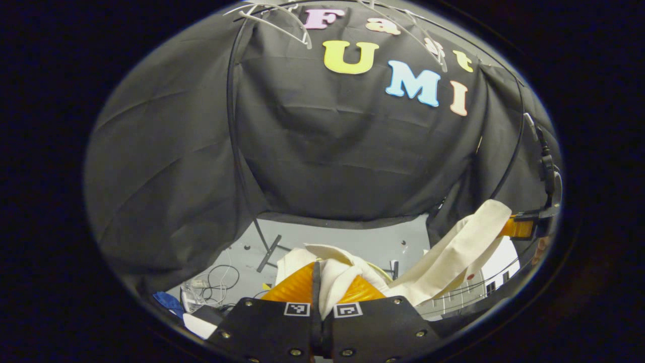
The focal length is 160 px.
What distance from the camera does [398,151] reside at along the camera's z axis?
37.21 inches

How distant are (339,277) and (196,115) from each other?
0.946m

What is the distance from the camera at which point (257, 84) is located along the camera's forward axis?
0.711 meters

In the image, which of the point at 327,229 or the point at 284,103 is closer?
the point at 284,103

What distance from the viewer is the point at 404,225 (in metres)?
1.329

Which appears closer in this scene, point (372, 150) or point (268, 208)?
point (372, 150)

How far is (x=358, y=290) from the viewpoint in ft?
0.307

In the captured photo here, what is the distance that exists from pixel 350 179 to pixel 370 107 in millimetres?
553

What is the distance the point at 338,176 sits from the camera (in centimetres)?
106.5

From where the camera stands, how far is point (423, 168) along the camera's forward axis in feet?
3.323

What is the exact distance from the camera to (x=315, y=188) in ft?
3.683

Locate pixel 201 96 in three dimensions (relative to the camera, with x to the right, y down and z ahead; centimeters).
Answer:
(-63.8, -52.8, 53.6)

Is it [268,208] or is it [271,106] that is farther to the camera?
[268,208]

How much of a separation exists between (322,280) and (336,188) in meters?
1.016

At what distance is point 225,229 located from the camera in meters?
0.974

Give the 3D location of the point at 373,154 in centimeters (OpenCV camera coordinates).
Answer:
(32.2, -21.6, 96.5)

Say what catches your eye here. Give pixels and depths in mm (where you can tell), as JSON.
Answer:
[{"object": "grey floor", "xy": [352, 242], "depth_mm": 1159}, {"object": "garment", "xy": [453, 254]}]

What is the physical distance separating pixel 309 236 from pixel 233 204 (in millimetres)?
627
